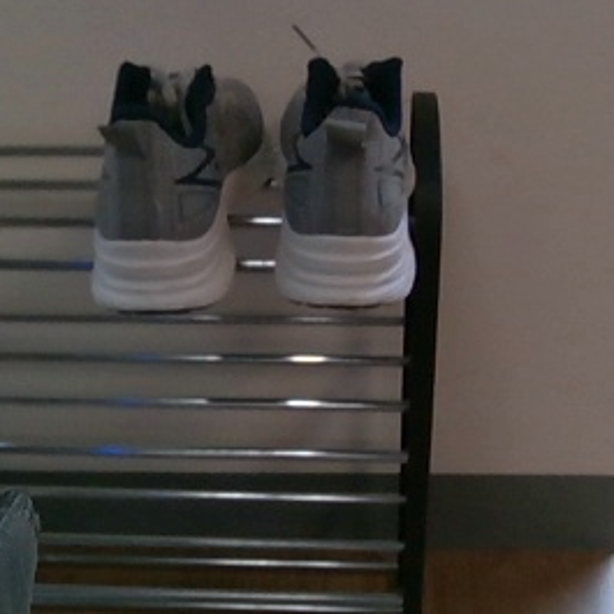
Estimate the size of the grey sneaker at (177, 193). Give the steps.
Physical size: about 14.2 cm
Endpoints: (171, 310), (185, 74)
Apparent size = sqrt((185 - 171)^2 + (310 - 74)^2) = 236 px
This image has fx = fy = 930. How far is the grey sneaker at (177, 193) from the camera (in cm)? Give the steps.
Depth = focal length * physical size / apparent size = 930 * 14.2 / 236 = 56.0 cm
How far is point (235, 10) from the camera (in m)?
0.615
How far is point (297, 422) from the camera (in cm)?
88.0
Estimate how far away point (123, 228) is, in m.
0.528
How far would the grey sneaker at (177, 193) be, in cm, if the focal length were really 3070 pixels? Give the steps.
Depth = focal length * physical size / apparent size = 3070 * 14.2 / 236 = 184.7 cm
